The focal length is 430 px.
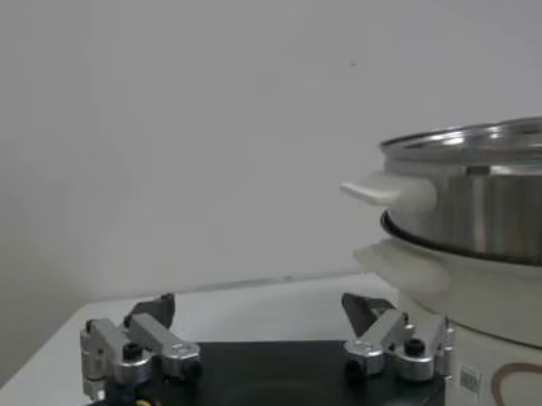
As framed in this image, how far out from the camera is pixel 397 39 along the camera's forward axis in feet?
2.055

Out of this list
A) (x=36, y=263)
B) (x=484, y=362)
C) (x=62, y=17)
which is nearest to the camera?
(x=484, y=362)

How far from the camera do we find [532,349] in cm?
27.9

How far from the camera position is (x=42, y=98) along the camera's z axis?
612 mm

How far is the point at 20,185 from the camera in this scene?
2.090ft

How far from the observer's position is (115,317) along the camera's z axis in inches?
24.36

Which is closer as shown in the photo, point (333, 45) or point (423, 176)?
point (423, 176)

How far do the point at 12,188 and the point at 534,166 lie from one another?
676 millimetres

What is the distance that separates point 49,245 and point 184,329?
280 millimetres

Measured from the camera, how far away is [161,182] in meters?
0.651

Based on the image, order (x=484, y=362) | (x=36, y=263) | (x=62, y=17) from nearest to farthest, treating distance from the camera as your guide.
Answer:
(x=484, y=362)
(x=62, y=17)
(x=36, y=263)

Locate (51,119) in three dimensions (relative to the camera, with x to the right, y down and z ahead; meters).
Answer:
(-0.334, -0.126, 0.619)

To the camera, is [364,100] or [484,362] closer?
[484,362]

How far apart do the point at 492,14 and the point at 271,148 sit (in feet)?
1.185

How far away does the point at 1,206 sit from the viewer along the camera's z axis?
64.2 centimetres

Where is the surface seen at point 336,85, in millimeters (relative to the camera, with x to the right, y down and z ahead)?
(95, -171, 636)

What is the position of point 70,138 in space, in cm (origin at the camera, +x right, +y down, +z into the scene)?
(-30.7, -9.8, 62.7)

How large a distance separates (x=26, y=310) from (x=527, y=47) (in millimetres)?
877

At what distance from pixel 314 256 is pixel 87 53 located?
1.519ft

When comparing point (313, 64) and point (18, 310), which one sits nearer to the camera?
point (313, 64)

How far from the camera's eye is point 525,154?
9.98 inches

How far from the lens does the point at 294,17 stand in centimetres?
61.1

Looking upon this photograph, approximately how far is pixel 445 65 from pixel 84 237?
0.606 meters
